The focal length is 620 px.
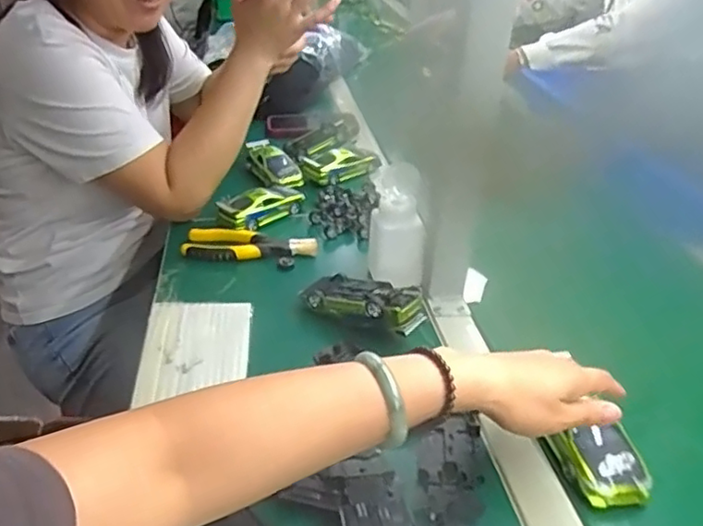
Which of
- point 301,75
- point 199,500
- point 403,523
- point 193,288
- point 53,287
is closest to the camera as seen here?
point 199,500

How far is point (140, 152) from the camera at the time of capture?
0.78 meters

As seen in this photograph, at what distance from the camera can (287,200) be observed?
85.1 cm

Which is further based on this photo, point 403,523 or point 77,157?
point 77,157

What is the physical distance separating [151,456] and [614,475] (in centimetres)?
34.7

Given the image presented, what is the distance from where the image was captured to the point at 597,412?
1.582ft

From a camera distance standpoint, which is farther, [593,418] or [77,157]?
[77,157]

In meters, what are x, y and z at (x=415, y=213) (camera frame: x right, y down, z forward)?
(0.064, -0.054, 0.691)

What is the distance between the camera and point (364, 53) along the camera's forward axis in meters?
1.64

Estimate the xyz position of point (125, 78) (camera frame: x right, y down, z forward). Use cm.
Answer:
(-33.1, -26.9, 85.9)

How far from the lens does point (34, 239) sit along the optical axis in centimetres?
85.8

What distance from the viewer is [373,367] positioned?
1.372 feet

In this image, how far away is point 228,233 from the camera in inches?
30.97

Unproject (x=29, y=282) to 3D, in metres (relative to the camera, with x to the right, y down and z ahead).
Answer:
(-0.483, 0.031, 0.867)

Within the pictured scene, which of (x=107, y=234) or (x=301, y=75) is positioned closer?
(x=107, y=234)

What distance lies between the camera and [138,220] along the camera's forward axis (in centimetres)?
94.0

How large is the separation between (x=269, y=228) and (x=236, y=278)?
126mm

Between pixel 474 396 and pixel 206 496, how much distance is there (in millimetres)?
188

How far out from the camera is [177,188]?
0.79 meters

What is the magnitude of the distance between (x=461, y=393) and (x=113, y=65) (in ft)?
2.22

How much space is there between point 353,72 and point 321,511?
1.40m

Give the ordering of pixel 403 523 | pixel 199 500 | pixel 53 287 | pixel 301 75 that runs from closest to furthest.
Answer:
pixel 199 500
pixel 403 523
pixel 53 287
pixel 301 75

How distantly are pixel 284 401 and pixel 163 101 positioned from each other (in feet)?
2.41
